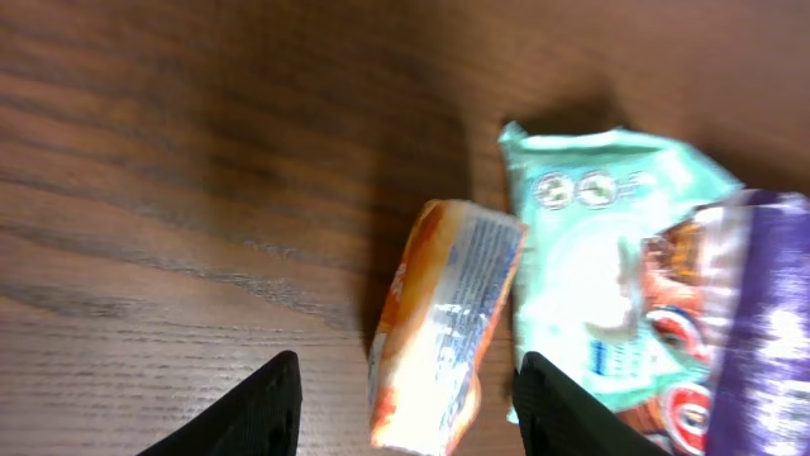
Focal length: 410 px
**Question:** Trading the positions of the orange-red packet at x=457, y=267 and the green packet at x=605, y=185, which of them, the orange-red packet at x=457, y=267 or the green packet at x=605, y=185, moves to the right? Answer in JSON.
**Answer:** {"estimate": "the orange-red packet"}

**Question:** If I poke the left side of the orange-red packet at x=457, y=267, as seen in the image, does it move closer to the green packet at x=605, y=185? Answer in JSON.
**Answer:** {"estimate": "yes"}

